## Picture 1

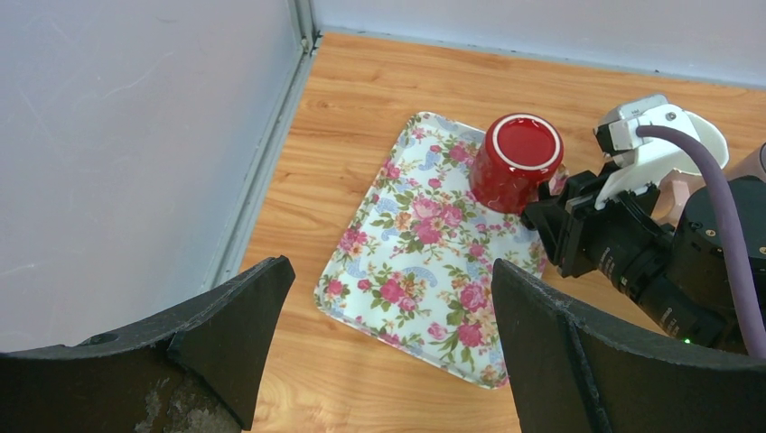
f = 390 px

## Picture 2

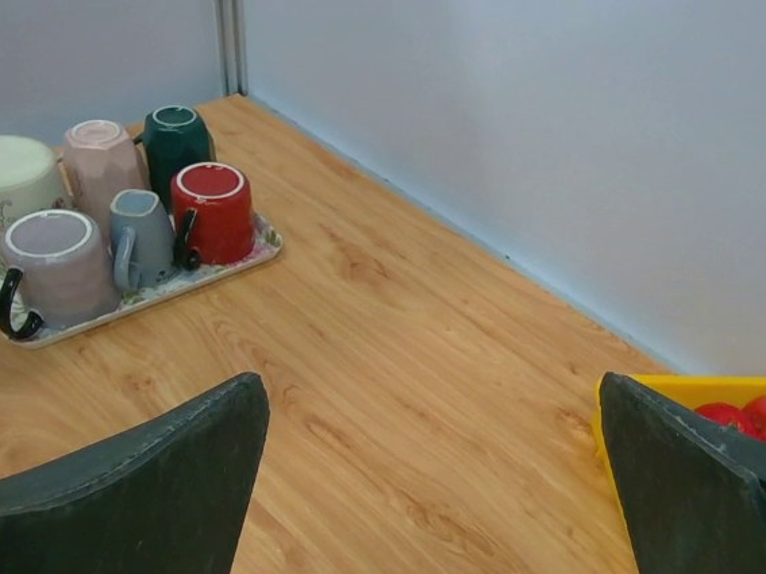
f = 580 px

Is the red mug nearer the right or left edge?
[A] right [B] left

[B]

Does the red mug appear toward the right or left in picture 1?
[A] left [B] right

[B]

